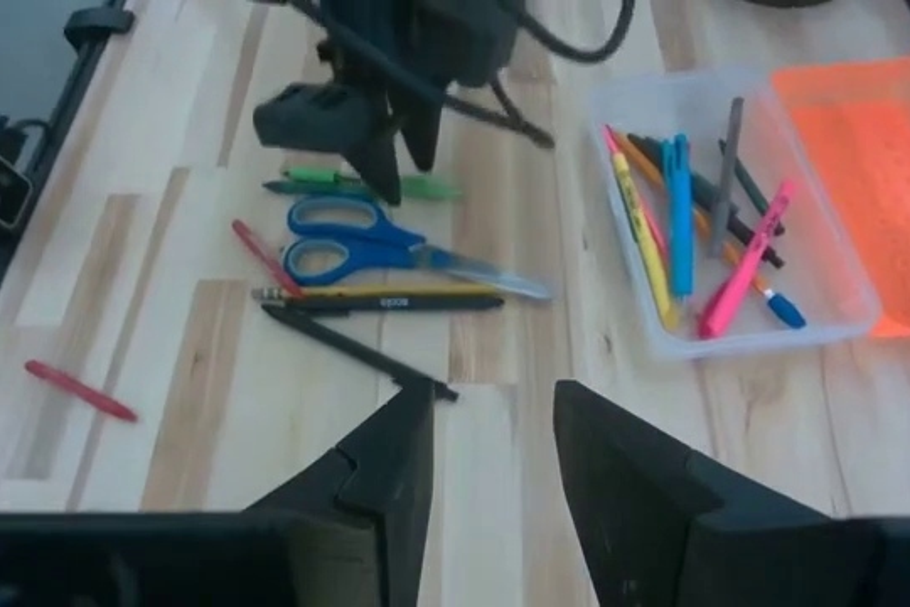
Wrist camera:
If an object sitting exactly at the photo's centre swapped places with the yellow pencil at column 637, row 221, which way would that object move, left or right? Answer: right
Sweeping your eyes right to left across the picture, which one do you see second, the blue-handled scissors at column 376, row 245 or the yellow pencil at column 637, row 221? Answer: the blue-handled scissors
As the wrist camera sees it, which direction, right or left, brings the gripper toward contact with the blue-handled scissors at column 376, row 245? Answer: left
